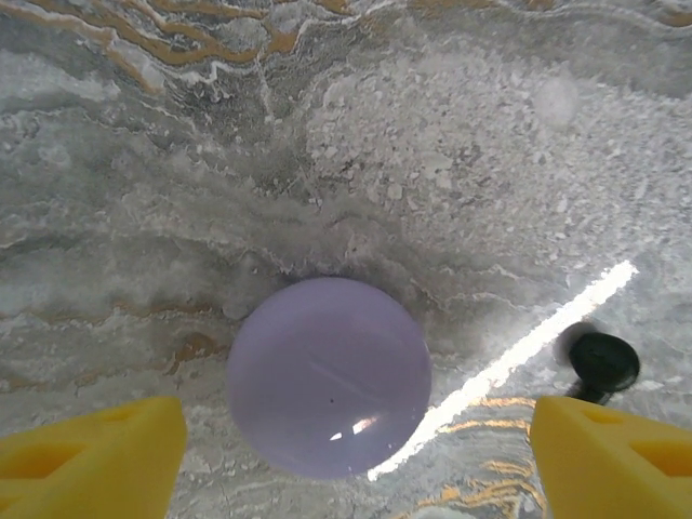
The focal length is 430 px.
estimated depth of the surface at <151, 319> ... 10.9 cm.
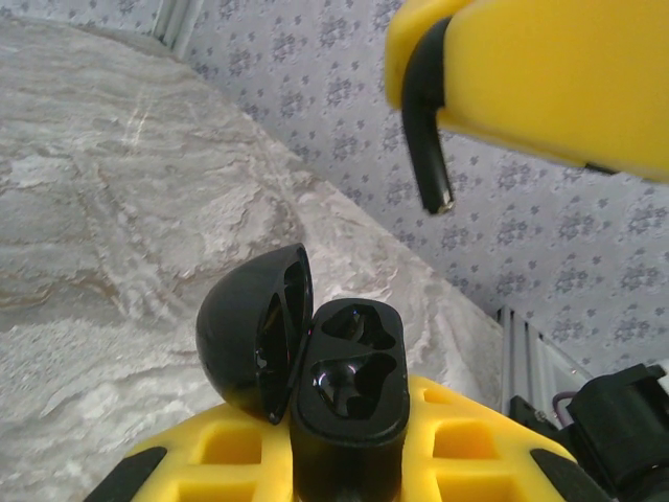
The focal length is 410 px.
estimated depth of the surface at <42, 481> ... 19.5 cm.
